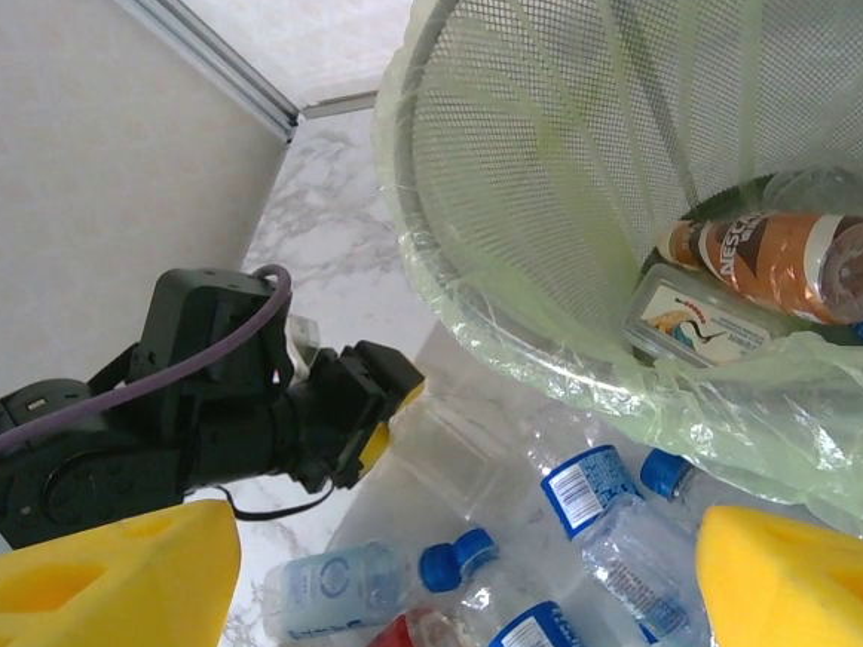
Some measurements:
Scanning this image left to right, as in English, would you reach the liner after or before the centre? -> After
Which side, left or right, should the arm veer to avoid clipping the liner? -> Left
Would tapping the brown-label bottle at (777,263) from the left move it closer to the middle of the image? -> No
